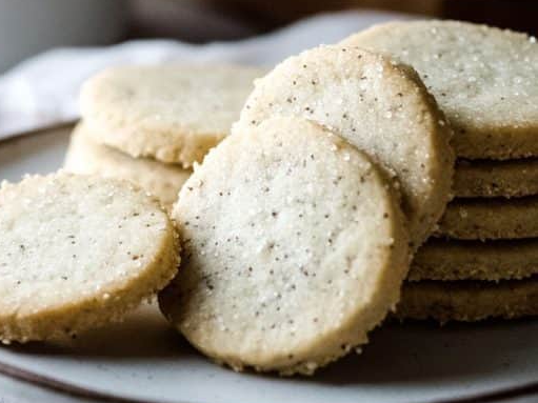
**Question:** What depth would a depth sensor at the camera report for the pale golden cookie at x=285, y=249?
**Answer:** 51.8 centimeters

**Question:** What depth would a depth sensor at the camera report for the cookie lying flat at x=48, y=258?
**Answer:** 52.7 centimeters

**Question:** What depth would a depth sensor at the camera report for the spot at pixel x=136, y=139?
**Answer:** 57.1 centimeters

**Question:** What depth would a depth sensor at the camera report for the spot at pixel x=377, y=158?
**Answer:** 52.6 centimeters

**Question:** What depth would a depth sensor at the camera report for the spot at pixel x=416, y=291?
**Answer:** 53.8 centimeters

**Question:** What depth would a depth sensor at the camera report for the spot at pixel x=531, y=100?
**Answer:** 53.9 centimeters

